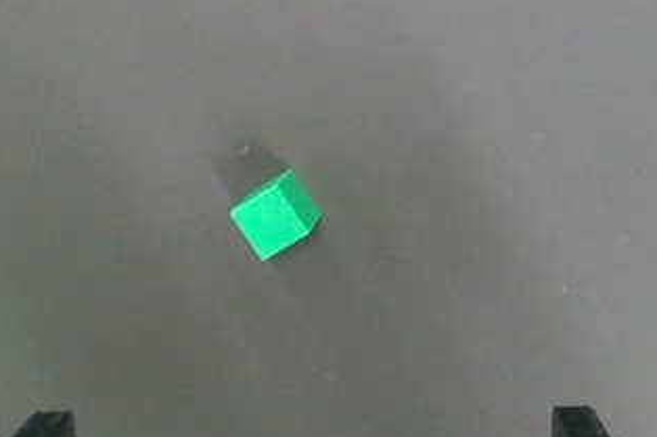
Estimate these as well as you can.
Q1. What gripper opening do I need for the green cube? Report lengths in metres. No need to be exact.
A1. 0.05

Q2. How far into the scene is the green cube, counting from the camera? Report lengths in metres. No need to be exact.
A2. 0.48

